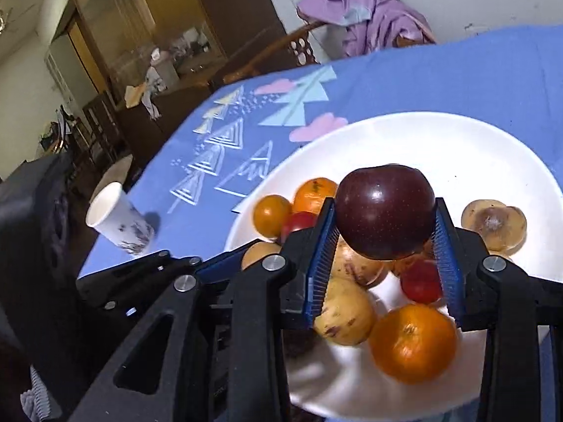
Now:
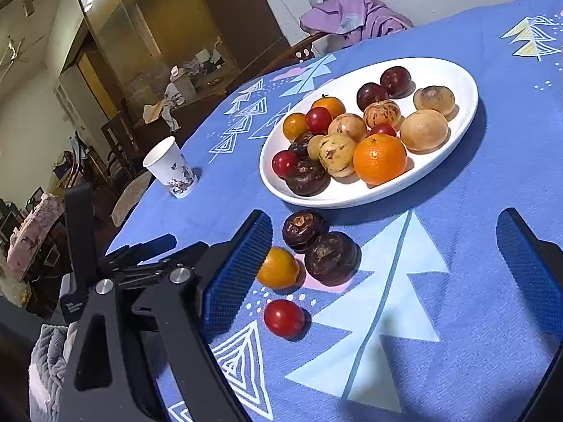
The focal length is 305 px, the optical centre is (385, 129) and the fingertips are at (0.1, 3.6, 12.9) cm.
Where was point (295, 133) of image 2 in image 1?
[270, 227]
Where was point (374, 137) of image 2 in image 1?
[409, 322]
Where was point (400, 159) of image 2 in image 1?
[448, 353]
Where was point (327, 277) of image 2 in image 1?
out of view
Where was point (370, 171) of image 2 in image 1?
[401, 372]
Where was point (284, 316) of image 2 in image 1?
out of view
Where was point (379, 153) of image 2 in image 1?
[416, 351]
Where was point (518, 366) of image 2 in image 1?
out of view
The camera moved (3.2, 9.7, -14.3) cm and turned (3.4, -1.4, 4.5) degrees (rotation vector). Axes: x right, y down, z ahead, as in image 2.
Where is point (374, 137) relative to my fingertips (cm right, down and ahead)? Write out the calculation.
In image 1: (409, 322)
Lens distortion: too large to triangulate
Depth ≈ 26.5 cm
Right of the camera = (x - centre x) · depth / focal length = (374 - 385) · 26.5 / 305 = -1.0 cm
Down from the camera = (y - centre y) · depth / focal length = (137 - 129) · 26.5 / 305 = 0.7 cm
Offset = (right, down, depth) - fingertips = (-1.0, 0.7, 26.5) - (0.1, 3.6, 12.9) = (-1.1, -2.9, 13.6) cm
If I closed now, would that point be between the fingertips? no
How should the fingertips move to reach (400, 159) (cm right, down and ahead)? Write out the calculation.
In image 1: (448, 353)
Lens distortion: too large to triangulate
Depth ≈ 25.7 cm
Right of the camera = (x - centre x) · depth / focal length = (400 - 385) · 25.7 / 305 = 1.3 cm
Down from the camera = (y - centre y) · depth / focal length = (159 - 129) · 25.7 / 305 = 2.5 cm
Offset = (right, down, depth) - fingertips = (1.3, 2.5, 25.7) - (0.1, 3.6, 12.9) = (1.2, -1.1, 12.8) cm
If I closed now, would that point be between the fingertips? no
